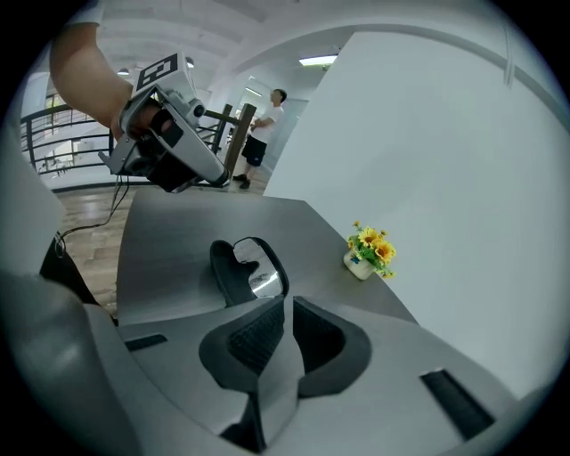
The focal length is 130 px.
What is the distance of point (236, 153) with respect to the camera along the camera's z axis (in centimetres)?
168.0

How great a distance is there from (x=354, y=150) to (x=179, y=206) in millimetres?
758

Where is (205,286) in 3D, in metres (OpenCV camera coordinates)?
(-0.155, 0.108, 0.221)

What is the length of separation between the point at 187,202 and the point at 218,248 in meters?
0.226

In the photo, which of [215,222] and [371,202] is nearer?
[215,222]

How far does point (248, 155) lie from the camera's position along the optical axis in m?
1.829

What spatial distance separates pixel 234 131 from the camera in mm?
1479

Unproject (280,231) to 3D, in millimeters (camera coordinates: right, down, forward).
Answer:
(-22, 7, 462)

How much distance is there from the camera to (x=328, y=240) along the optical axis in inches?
22.35

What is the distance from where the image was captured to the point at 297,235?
488 mm

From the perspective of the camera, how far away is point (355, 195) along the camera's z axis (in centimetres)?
59.4

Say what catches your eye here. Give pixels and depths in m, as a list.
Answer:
- case (234,268): 0.251 m
- lens (264,280): 0.249 m

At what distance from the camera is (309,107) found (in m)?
0.695

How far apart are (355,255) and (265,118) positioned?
6.698 feet

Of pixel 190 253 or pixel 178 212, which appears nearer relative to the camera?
pixel 190 253

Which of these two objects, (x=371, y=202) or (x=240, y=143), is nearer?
(x=371, y=202)

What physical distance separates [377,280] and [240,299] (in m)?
0.564

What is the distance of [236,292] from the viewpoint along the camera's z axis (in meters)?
0.215
